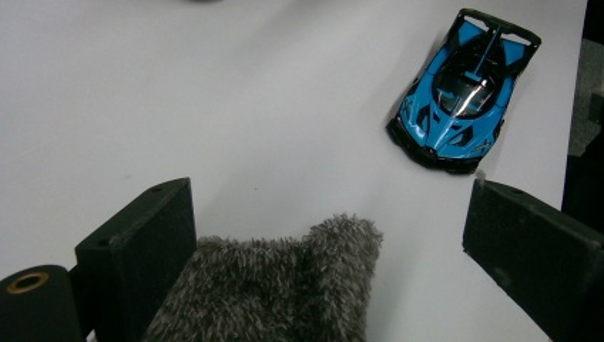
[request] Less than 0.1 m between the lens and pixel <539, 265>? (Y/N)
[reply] Y
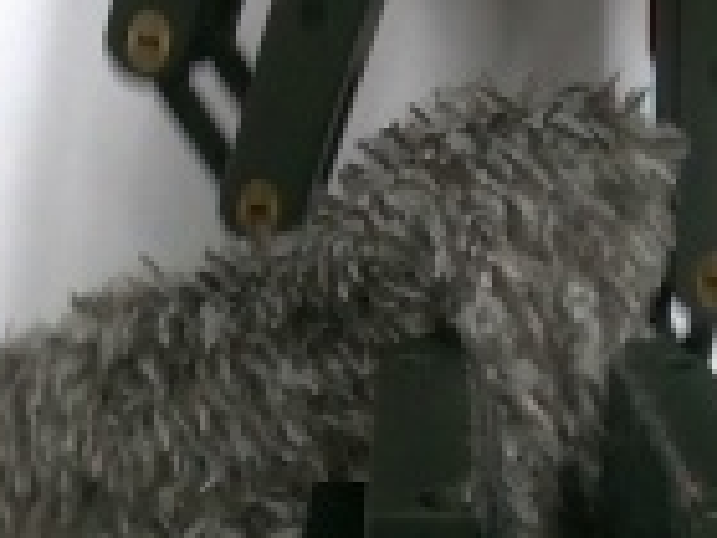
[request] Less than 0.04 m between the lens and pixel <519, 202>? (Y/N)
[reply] N
